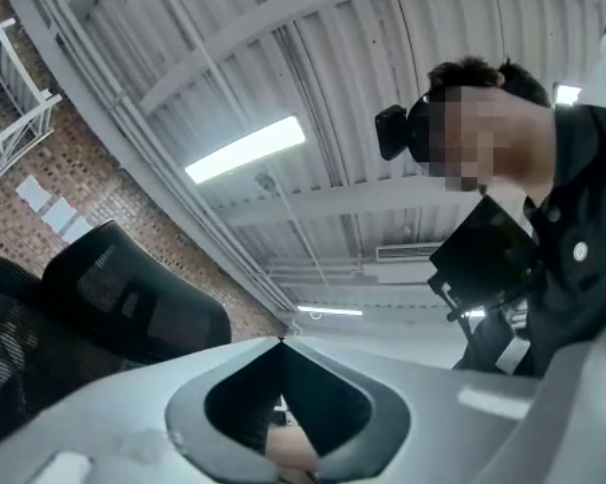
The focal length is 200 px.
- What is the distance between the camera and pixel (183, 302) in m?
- 0.34m
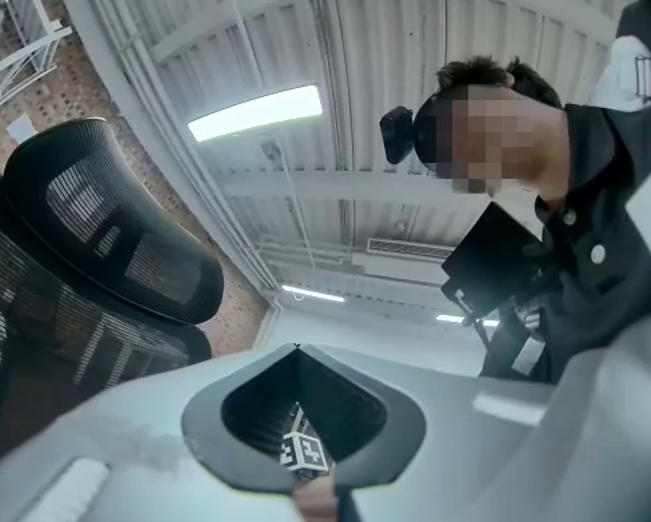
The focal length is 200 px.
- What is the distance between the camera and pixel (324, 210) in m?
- 2.51m
